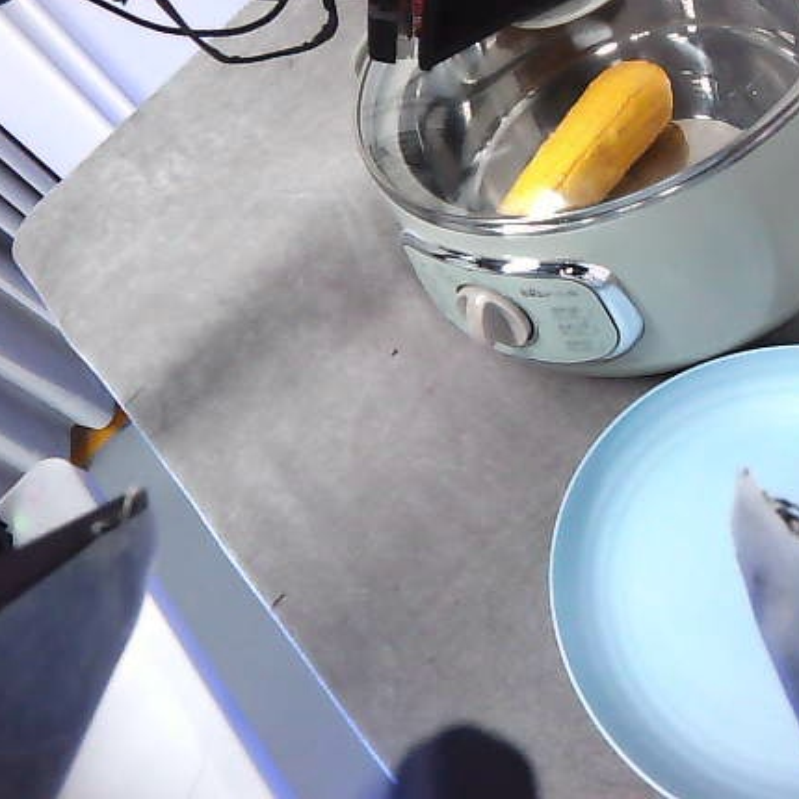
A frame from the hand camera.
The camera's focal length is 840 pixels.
**In a per-half count of items, which half's total, left or right, does the steamer add to?**
Right.

**If the photo were flipped horizontally, which side would the steamer be on, right or left?**
Left.

